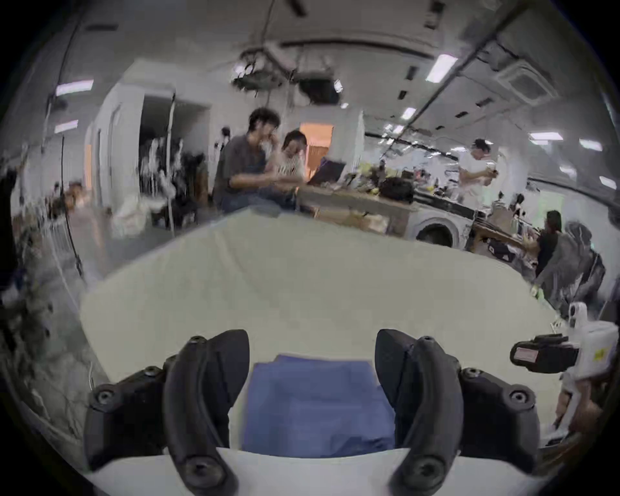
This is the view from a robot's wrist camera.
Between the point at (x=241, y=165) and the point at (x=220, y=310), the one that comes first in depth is the point at (x=220, y=310).
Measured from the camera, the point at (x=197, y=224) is 233.3 cm away.
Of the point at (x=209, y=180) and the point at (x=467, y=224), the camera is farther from the point at (x=209, y=180).
